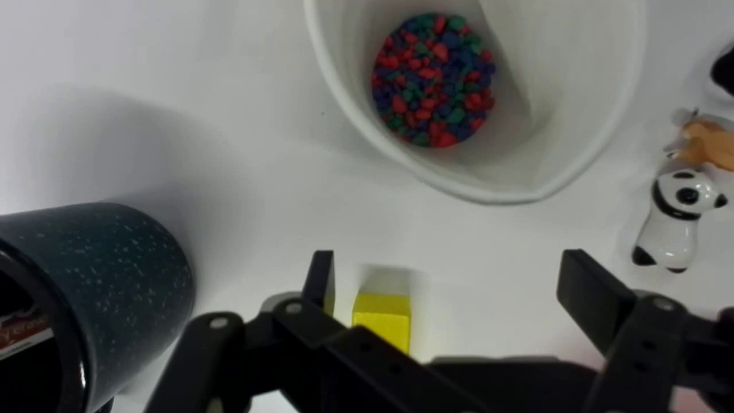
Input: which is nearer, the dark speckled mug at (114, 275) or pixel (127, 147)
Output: The dark speckled mug at (114, 275).
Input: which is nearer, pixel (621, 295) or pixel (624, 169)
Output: Pixel (621, 295).
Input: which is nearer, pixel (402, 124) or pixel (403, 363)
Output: Pixel (403, 363).
